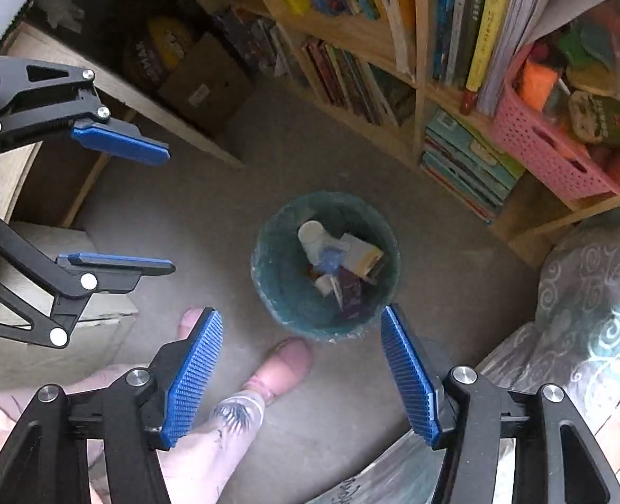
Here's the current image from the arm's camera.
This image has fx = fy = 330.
Estimate the camera's range to the cardboard box @ (201, 84). Answer in centimeters. Answer in a sentence.

I'd say 69.8 centimeters.

depth of the point at (114, 1)
Answer in centimeters. Tell me briefly.

51.3 centimeters from the camera.

How far off is the point at (211, 456) from whoever took this picture (centimeters)? Tell me briefly.

About 43.8 centimeters from the camera.

Work out how far the point at (414, 293) is from the camera's viewpoint. Answer in centimeters. Answer in a sentence.

The depth is 73.2 centimeters.

Is the separation between the point at (284, 439) and the camera under 56 centimeters?

no

Depth comparison between the point at (338, 190) and the point at (500, 12): which is farther? Answer in a sentence.

The point at (338, 190) is the more distant one.

